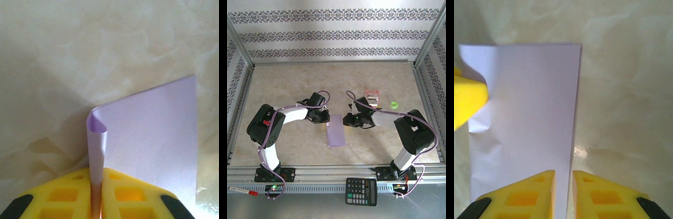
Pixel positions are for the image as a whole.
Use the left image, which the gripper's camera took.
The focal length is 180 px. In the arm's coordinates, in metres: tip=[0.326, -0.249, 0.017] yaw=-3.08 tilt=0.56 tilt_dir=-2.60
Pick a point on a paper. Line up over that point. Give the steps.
Paper: at (153, 137)
Going straight down, the gripper lands at: (94, 174)
Offset right in the picture ≈ 0.039 m
Offset up in the picture ≈ 0.016 m
Picture right, in the arm's axes = (cos(yaw), sin(yaw)) = (cos(-3.08), sin(-3.08)) = (-0.998, -0.062)
Picture up, in the arm's axes = (-sin(yaw), cos(yaw)) = (0.062, -0.998)
Move = offset right × picture right + offset up × picture up = 0.039 × (-0.998, -0.062) + 0.016 × (0.062, -0.998) = (-0.038, -0.018) m
New position = tip + move = (0.326, -0.249) + (-0.038, -0.018) = (0.288, -0.267) m
Distance to move = √((-0.038)² + (-0.018)²) = 0.042 m
Lined up before the move (within 0.02 m)? 0.042 ≥ 0.02, so no
